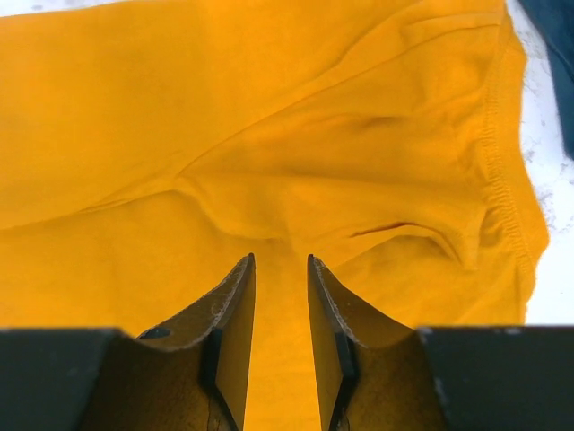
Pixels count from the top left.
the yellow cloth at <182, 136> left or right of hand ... left
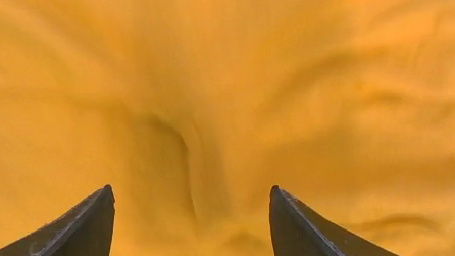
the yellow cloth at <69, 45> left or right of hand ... left
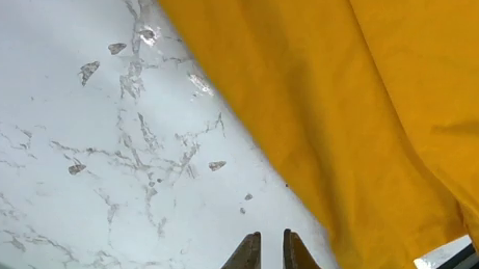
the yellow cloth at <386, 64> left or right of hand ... right
